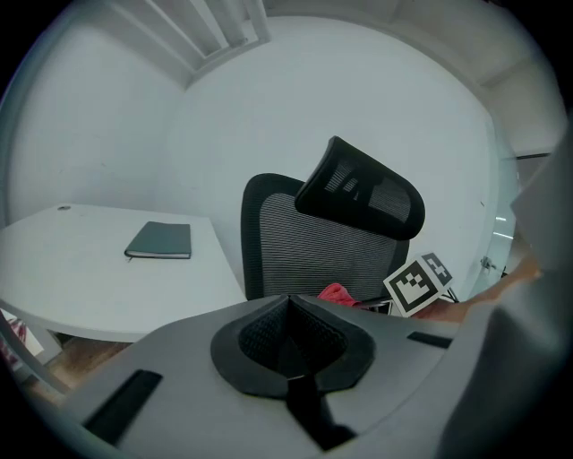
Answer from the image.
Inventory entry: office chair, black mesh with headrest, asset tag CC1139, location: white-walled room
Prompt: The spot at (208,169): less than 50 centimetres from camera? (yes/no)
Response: no

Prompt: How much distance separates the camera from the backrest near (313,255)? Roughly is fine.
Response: 29 centimetres, roughly.

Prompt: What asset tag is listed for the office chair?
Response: Asset tag CC1139

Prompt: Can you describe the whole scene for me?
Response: A wide, fisheye view shows a room with plain white walls and a white desk on the left holding a dark green notebook. Behind the grey surface in the foreground is a black mesh seat with a headrest, with something red and a cube bearing black-and-white square markers nearby. Dark gripper parts fill the bottom of the view, and a blurry arm reaches in from the right.

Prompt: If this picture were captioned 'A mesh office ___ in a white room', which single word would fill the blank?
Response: Chair

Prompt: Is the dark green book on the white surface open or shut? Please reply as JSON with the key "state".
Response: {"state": "shut"}

